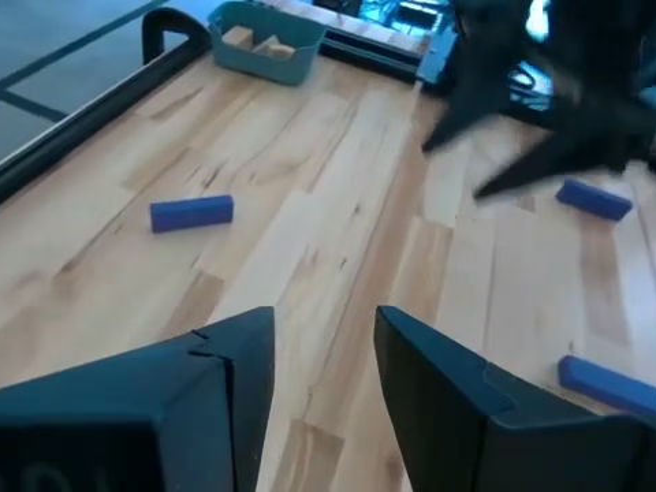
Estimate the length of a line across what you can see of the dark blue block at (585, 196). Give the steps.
Physical size ≈ 7.7 cm
Edges: (561, 188), (626, 212)
Size in the image = √((626 − 561)² + (212 − 188)²) = 69 px
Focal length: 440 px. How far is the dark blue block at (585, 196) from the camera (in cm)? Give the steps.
Depth = focal length × physical size / size in the image = 440 × 7.7 / 69 = 49.1 cm
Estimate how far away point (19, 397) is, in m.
0.050
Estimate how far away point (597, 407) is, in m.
0.354
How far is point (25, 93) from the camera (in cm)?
197.9
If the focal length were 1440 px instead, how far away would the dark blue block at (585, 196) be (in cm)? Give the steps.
Depth = focal length × physical size / size in the image = 1440 × 7.7 / 69 = 160.7 cm
